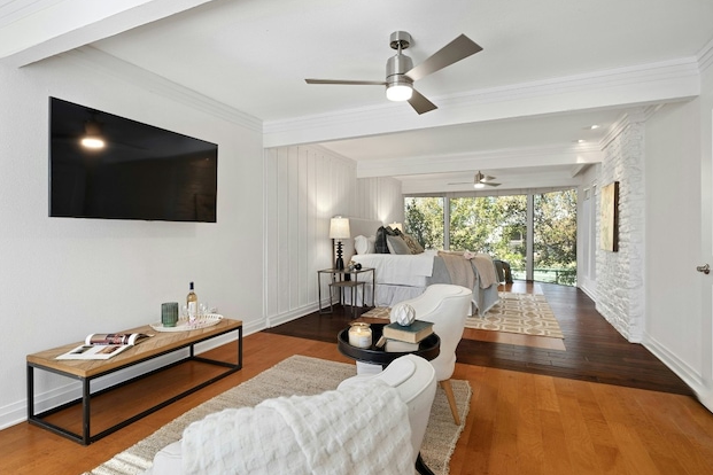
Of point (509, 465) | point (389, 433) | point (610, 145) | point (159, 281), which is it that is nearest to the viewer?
point (389, 433)

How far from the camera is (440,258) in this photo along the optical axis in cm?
518

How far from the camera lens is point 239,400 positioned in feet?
8.34

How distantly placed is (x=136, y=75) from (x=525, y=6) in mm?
2834

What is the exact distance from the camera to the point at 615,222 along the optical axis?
4.40m

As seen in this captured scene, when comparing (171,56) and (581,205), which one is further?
(581,205)

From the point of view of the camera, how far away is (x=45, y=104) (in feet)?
7.87

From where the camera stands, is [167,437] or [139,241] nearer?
[167,437]

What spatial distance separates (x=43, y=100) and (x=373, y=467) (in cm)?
296

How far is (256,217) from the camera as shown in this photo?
4252mm

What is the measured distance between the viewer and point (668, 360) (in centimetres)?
317

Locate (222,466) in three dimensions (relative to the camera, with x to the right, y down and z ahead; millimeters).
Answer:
(-248, 424, 675)

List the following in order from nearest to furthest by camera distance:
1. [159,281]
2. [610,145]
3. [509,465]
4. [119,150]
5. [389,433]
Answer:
[389,433] → [509,465] → [119,150] → [159,281] → [610,145]

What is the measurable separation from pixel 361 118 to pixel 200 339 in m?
2.58

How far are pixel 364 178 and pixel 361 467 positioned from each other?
6.35m

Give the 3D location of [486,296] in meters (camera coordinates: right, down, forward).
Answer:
(1.87, 0.85, 5.21)

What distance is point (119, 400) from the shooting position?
256 cm

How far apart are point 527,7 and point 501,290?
19.3ft

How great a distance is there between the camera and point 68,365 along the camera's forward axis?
208cm

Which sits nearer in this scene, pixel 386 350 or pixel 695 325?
pixel 386 350

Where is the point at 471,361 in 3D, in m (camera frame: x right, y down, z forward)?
(1.06, 1.14, 3.32)

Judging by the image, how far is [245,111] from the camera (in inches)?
156

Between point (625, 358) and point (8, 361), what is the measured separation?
478cm
